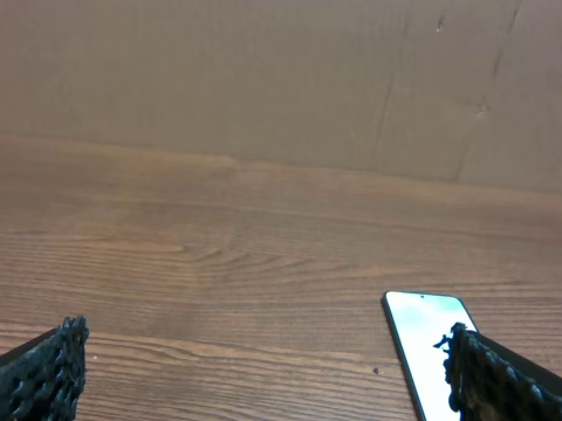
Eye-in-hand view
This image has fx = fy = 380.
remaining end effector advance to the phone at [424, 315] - 19cm
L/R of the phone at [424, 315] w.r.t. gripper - right
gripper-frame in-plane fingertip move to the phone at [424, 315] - right by 14cm / down by 16cm
